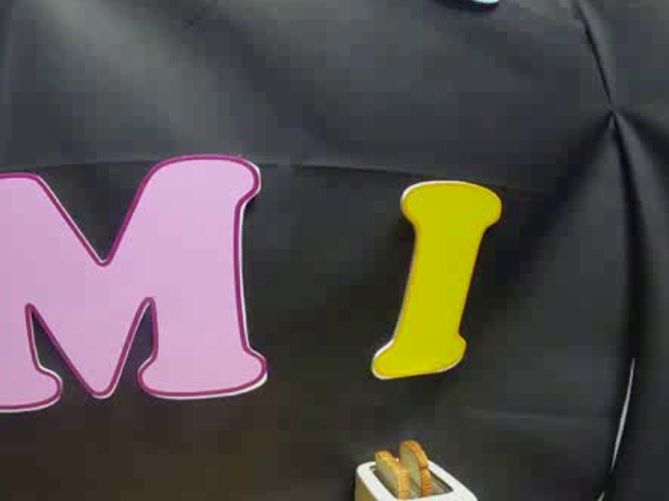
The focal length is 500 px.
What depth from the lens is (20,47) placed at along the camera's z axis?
42.2 cm

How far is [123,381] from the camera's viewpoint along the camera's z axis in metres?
0.50

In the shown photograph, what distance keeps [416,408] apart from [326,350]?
18.1 cm

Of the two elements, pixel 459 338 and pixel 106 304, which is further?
pixel 459 338

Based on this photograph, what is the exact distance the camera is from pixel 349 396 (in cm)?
61.9

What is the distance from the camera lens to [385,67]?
584 mm

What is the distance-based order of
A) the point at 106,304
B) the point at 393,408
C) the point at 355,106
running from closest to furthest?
1. the point at 106,304
2. the point at 355,106
3. the point at 393,408

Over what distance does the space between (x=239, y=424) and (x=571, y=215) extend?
61.5 cm

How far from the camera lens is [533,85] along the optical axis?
68.3cm

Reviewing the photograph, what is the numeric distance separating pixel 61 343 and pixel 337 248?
0.34 meters

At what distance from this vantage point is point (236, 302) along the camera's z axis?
1.754ft

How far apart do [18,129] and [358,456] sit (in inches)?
25.42

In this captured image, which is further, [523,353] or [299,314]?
[523,353]

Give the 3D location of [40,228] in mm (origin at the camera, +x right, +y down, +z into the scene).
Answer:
(-301, -39, 442)

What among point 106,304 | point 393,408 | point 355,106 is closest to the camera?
point 106,304

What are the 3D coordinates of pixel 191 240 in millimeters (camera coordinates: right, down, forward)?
(-152, -14, 506)

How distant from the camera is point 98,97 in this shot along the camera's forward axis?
45.8 centimetres

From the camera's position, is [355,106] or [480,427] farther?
[480,427]

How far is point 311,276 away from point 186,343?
0.564 feet

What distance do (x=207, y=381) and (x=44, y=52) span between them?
479 mm

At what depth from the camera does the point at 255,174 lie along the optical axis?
1.734 ft

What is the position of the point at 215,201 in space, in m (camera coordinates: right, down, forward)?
(-0.125, -0.062, 0.512)

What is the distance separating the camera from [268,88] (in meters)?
0.53
